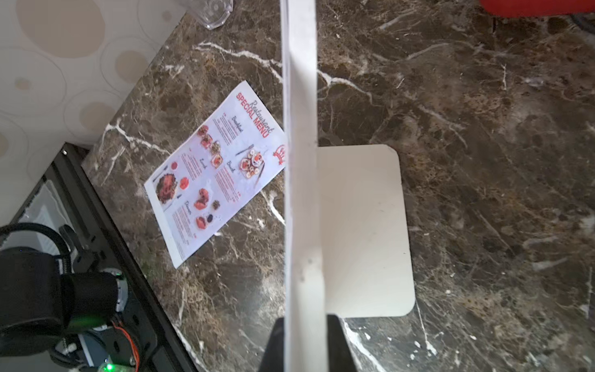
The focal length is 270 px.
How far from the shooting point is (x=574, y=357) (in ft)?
0.63

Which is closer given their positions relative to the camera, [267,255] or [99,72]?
[267,255]

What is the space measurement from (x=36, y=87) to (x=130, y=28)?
6.78 inches

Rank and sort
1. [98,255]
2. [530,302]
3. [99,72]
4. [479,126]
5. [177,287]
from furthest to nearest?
[99,72] → [98,255] → [177,287] → [479,126] → [530,302]

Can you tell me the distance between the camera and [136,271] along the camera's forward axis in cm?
38.2

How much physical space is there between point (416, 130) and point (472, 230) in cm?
10.1

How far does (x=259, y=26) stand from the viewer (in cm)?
39.0

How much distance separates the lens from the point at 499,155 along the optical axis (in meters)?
0.24

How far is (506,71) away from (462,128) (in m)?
0.07

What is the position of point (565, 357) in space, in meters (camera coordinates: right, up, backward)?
(0.194, -0.115, -0.195)

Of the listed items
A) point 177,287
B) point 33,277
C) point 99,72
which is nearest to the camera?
point 33,277

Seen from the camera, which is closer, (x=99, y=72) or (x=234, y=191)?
(x=234, y=191)

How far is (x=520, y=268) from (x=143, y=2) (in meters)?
0.64

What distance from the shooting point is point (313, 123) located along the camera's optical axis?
0.251ft

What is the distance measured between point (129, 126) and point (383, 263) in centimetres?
44.4

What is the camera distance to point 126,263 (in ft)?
1.28

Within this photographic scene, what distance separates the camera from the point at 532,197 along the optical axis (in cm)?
22.1

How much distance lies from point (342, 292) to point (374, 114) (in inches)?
6.83

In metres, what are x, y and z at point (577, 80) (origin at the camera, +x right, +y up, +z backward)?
(0.242, 0.085, -0.224)

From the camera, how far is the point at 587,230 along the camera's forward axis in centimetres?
20.3

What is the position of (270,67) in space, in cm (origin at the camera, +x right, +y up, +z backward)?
(-3.6, 15.0, -36.5)

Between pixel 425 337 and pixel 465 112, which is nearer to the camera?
pixel 425 337

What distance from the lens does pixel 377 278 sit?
252 millimetres
